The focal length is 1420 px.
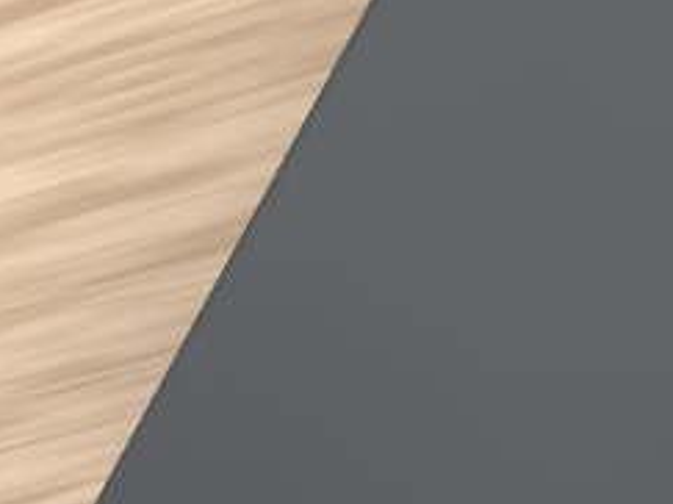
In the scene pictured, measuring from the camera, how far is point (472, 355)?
0.16 meters

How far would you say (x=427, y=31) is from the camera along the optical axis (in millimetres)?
143

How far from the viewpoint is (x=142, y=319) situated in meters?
0.22

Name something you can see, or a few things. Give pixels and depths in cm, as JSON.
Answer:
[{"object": "box", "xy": [574, 300], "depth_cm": 15.2}]

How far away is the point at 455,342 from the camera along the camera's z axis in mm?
157

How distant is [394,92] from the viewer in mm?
146

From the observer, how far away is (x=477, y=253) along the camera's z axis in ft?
0.50

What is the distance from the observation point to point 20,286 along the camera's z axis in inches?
8.77

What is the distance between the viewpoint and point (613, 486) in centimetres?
16.1
